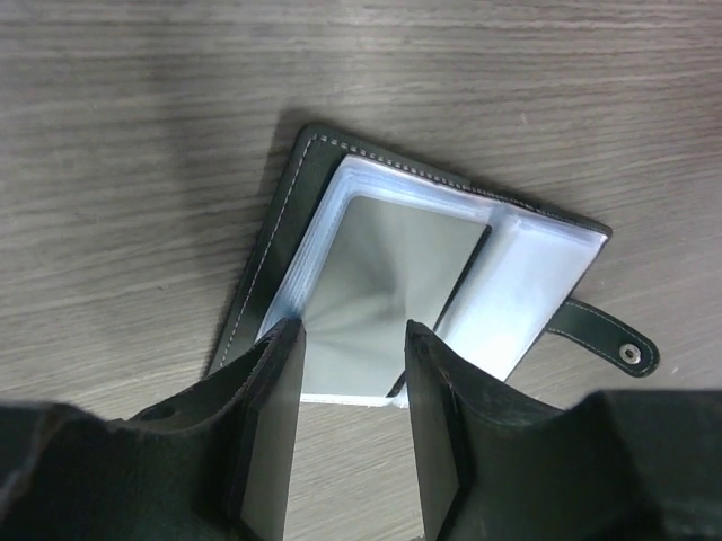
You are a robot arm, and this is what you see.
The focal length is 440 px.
Of the shiny inner page at (x=384, y=282) and the spot at (x=212, y=147), which sits deeper in the scene?
Answer: the shiny inner page at (x=384, y=282)
I'd like the distance from the camera to the spot at (x=1, y=250). (Unit: m)
Answer: 0.107 meters
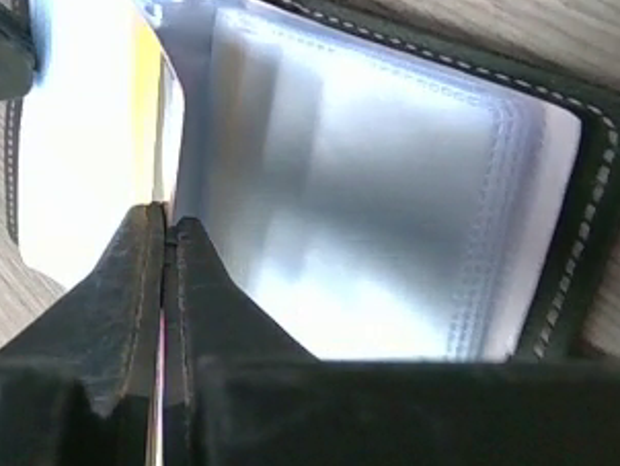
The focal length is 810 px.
Of the spot at (x=142, y=290) and the spot at (x=465, y=319), which sits deeper in the scene?
Answer: the spot at (x=465, y=319)
I'd like the distance from the camera to the card holder at (x=608, y=173). (Unit: m)
Answer: 0.116 meters
